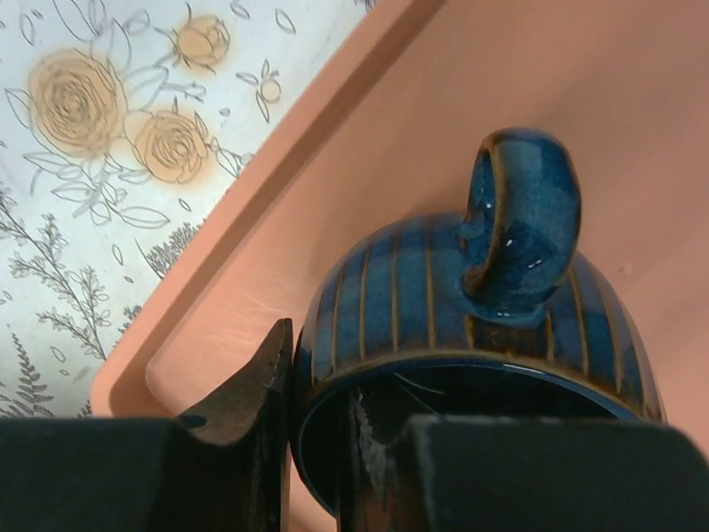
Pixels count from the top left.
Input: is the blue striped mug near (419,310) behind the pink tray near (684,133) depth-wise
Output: no
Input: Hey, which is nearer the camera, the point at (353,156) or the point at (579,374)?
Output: the point at (579,374)
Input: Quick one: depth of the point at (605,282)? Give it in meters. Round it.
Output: 0.11 meters
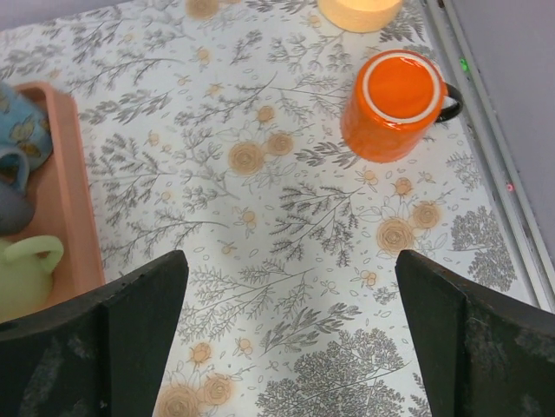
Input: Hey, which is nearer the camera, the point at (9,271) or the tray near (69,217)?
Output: the point at (9,271)
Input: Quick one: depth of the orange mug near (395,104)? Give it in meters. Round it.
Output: 0.33 meters
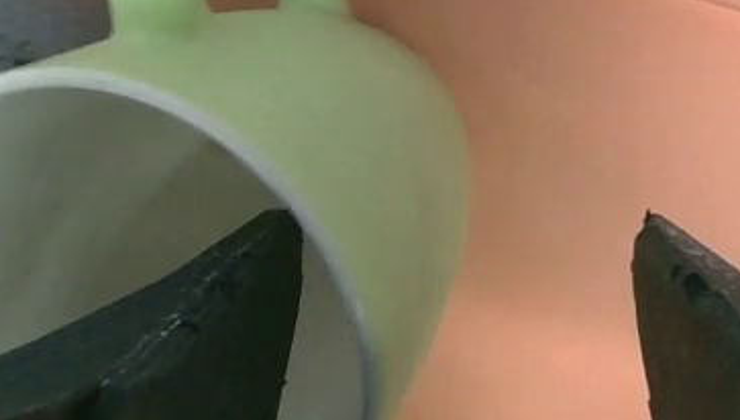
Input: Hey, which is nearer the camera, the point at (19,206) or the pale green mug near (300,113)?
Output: the pale green mug near (300,113)
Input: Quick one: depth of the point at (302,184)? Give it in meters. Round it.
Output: 0.11 meters
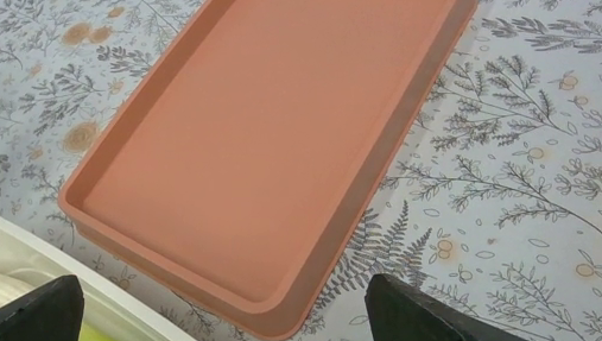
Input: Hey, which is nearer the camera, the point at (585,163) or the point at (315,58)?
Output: the point at (585,163)
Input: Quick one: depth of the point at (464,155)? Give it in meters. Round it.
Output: 0.39 meters
